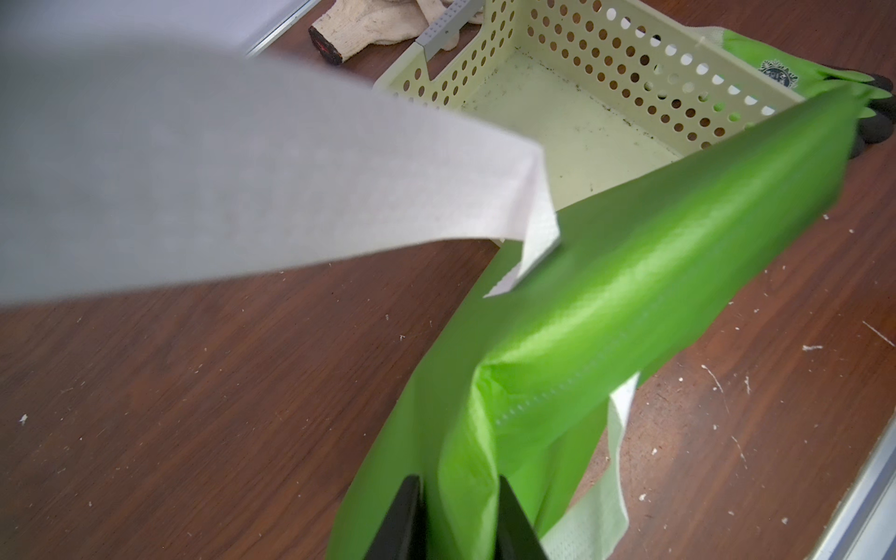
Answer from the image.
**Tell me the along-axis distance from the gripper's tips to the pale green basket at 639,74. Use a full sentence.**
The fingertips would come level with the pale green basket at 639,74 after a forward move of 29.0 cm.

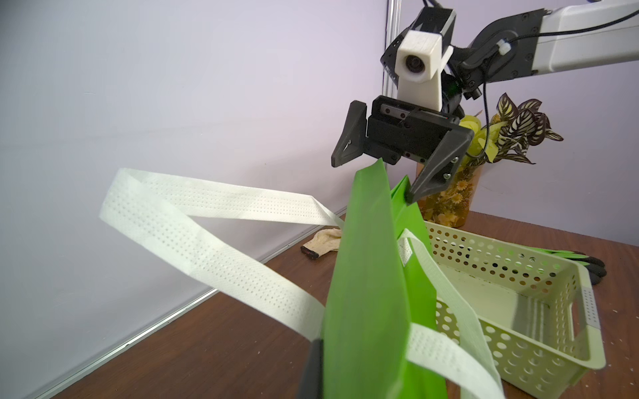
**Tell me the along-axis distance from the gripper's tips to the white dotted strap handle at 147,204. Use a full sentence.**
The fingertips would come level with the white dotted strap handle at 147,204 after a forward move of 2.5 cm.

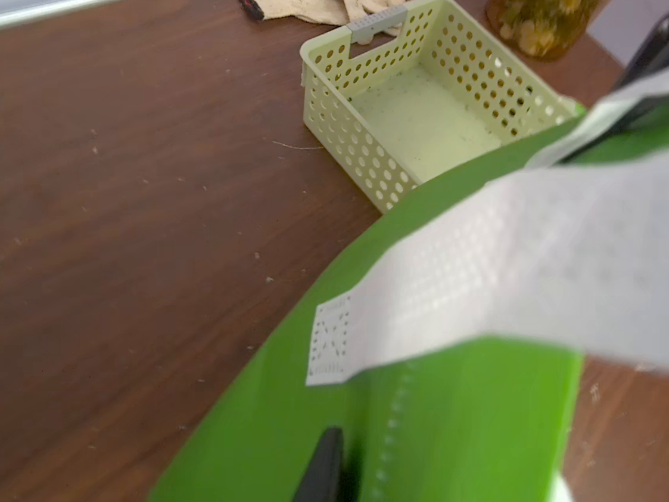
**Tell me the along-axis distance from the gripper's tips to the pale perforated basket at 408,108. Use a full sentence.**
The fingertips would come level with the pale perforated basket at 408,108 after a forward move of 40.9 cm.

